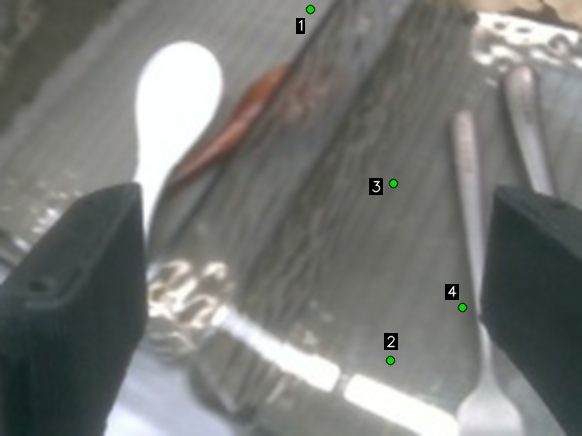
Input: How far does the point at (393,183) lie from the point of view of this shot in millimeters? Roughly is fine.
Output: 280
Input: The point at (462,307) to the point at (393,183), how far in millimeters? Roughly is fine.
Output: 65
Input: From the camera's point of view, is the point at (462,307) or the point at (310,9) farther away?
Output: point at (310,9)
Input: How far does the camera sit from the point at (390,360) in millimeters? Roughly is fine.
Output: 240
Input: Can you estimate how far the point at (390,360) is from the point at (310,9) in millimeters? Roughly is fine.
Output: 207
